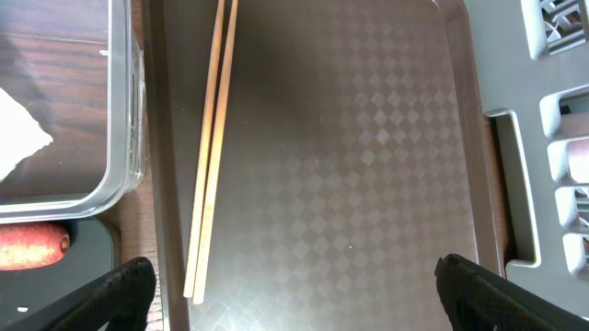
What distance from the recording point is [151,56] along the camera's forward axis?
22.1cm

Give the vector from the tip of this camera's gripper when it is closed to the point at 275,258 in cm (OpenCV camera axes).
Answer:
(-1.6, 4.1, 14.4)

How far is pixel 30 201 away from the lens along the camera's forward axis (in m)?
0.193

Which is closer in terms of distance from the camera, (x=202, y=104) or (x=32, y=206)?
(x=32, y=206)

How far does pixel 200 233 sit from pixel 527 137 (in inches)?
12.02

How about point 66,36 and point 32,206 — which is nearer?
point 32,206

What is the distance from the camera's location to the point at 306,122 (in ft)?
0.840

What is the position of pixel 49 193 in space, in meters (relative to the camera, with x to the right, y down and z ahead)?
(-0.169, 0.019, 0.202)

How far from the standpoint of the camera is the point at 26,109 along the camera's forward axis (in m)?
0.203

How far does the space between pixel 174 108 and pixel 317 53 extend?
0.130 m

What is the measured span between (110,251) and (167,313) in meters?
0.058

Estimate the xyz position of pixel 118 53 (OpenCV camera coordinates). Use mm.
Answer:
(-80, -51, 134)

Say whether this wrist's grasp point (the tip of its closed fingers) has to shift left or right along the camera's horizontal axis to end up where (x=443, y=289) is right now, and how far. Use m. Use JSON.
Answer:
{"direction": "right", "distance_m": 0.047}

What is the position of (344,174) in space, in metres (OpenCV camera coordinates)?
(0.042, 0.007, 0.262)

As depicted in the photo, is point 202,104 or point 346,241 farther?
point 346,241

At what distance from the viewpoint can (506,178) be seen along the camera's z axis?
1.026 feet

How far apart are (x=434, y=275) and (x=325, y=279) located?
110mm

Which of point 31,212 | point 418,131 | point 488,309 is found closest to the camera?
point 488,309

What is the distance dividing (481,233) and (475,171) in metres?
0.061

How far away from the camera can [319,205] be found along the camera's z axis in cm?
25.4

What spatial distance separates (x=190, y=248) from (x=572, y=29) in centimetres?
34.8

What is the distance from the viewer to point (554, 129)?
0.857 ft

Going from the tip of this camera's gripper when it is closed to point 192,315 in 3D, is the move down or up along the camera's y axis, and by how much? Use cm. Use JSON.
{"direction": "down", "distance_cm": 7.7}

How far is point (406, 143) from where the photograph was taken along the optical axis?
0.282 m

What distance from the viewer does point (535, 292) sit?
29.8cm

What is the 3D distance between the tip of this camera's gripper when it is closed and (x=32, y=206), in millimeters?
124

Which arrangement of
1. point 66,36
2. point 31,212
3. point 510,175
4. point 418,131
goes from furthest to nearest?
point 510,175, point 418,131, point 66,36, point 31,212
